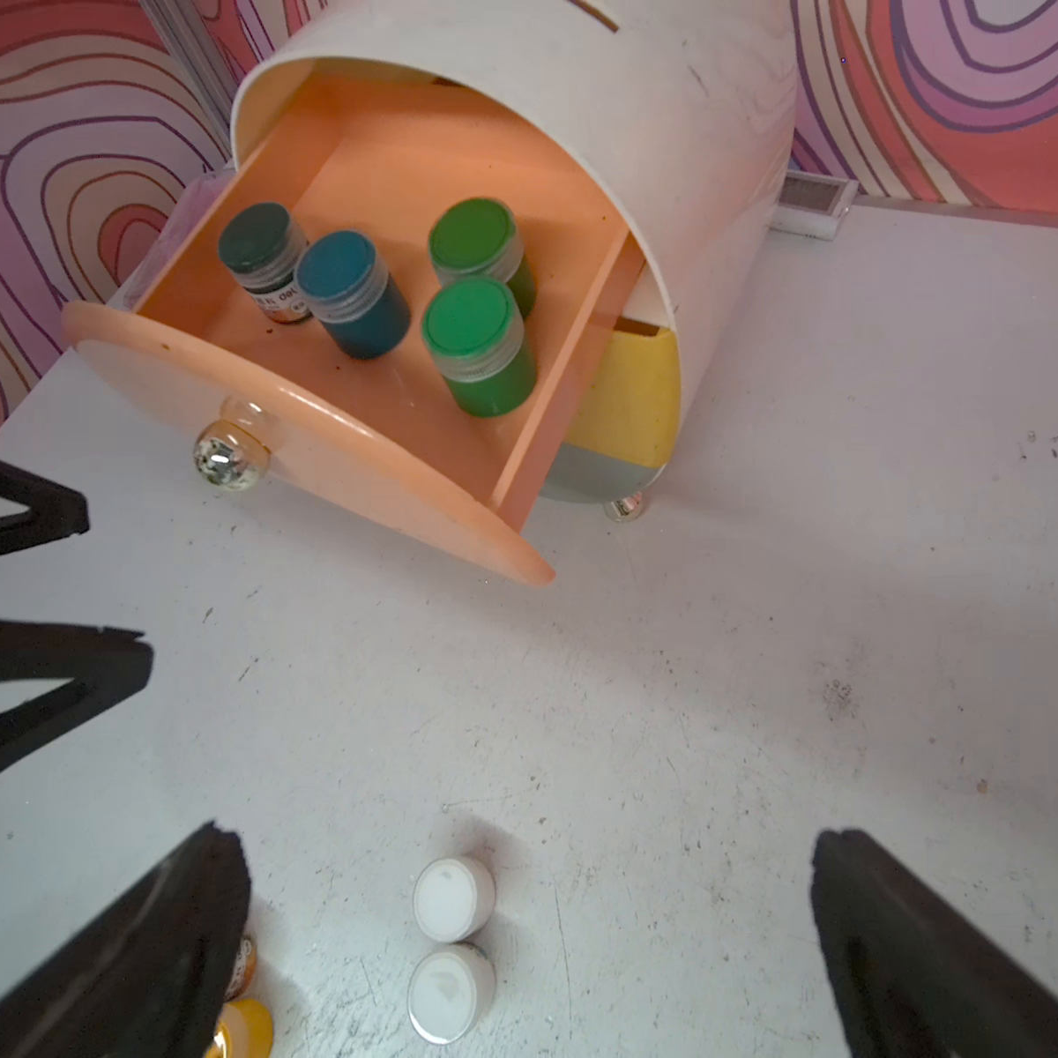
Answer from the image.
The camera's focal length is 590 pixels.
Looking at the picture, what's the actual width of the green paint can at (472, 321)?
1. 115 millimeters
2. 33 millimeters
3. 62 millimeters
2.
